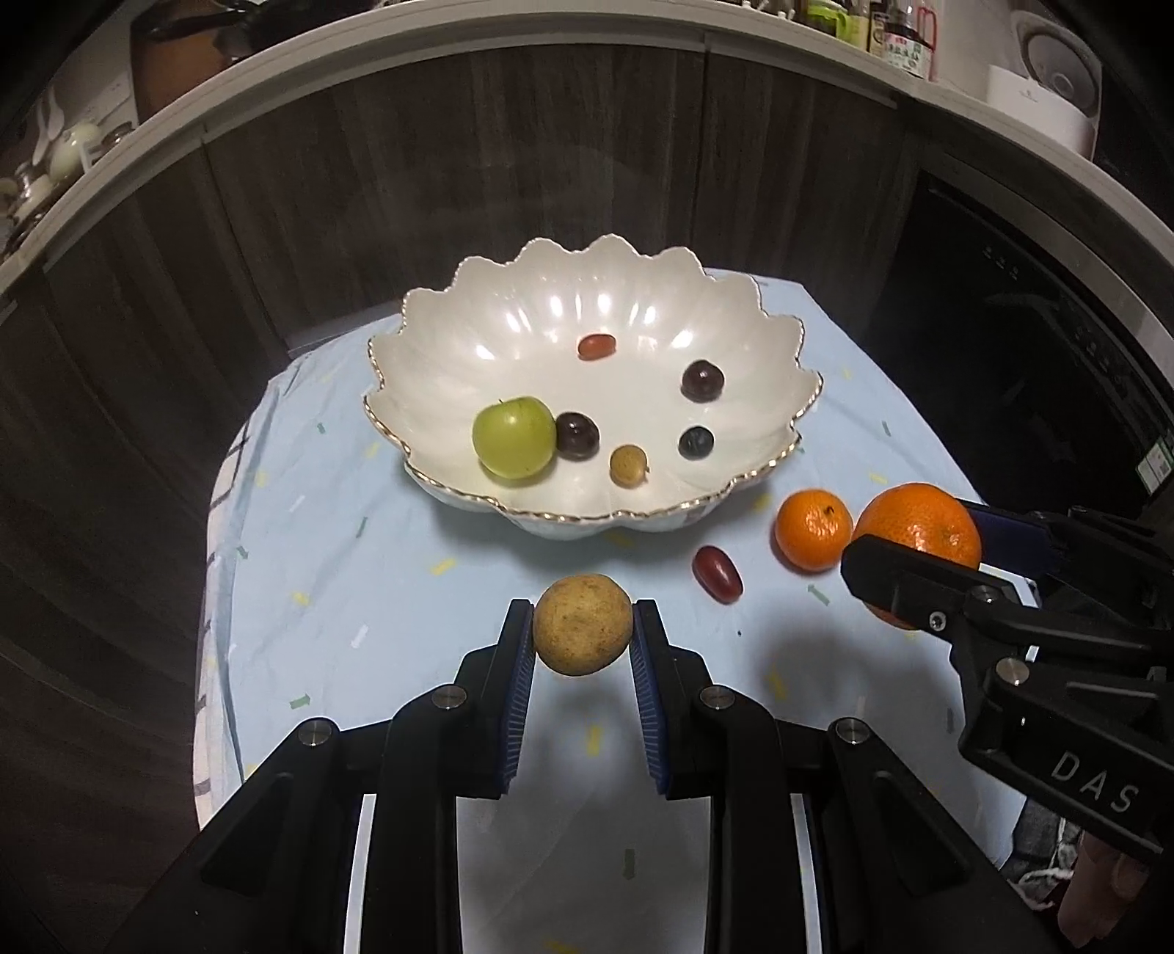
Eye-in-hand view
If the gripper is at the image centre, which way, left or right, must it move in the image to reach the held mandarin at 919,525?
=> Right
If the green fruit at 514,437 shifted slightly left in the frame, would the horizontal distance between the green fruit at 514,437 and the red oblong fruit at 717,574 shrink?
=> No
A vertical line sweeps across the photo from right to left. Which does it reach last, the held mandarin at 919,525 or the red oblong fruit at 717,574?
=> The red oblong fruit
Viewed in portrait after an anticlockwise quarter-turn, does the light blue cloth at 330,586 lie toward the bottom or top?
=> Bottom
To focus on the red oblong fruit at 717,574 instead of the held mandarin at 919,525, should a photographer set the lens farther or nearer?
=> Farther
